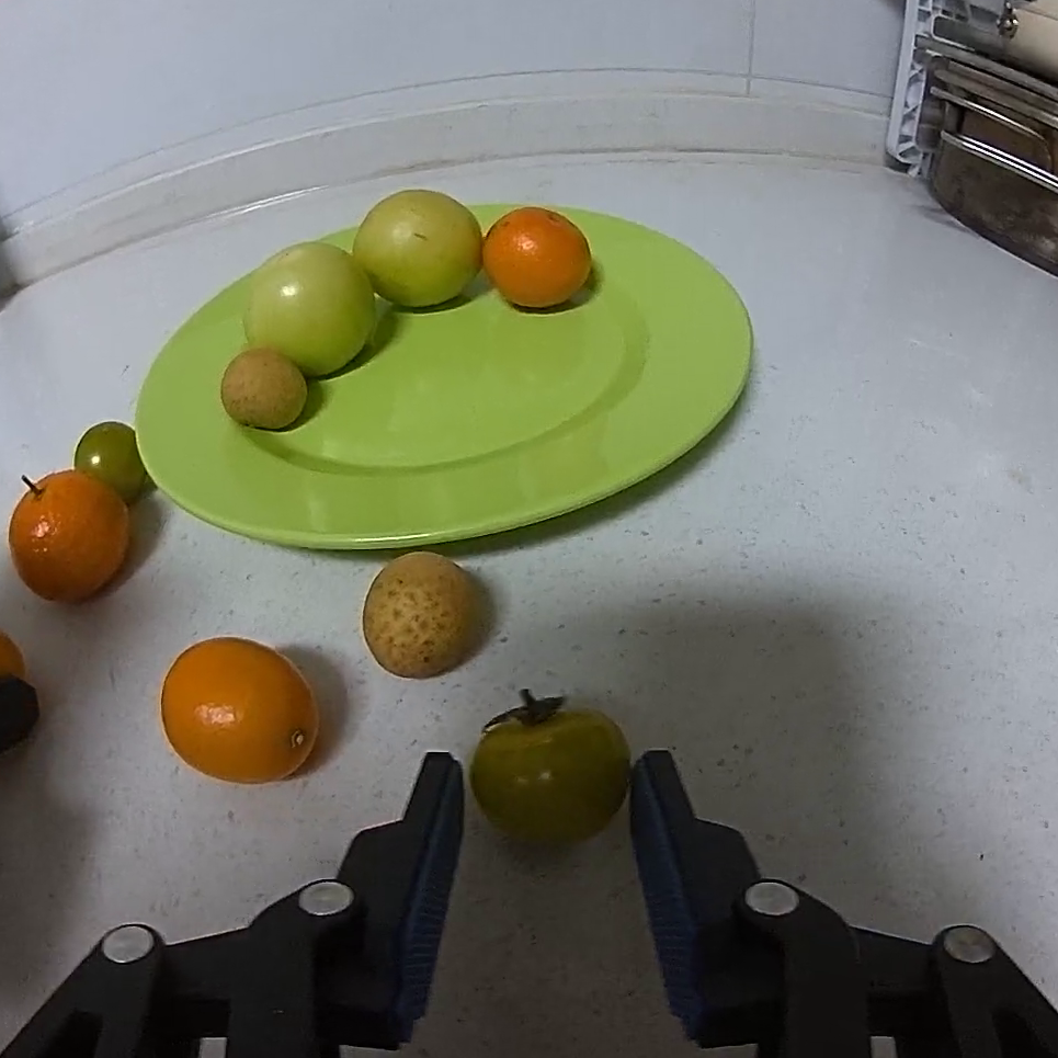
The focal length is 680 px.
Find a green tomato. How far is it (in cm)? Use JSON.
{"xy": [545, 772], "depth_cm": 11.2}
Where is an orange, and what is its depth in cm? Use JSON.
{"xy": [235, 707], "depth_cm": 12.1}
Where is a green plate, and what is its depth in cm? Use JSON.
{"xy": [484, 416], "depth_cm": 20.4}
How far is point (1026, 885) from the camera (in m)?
0.11
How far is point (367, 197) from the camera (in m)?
0.37
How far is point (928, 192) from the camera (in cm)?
38.7
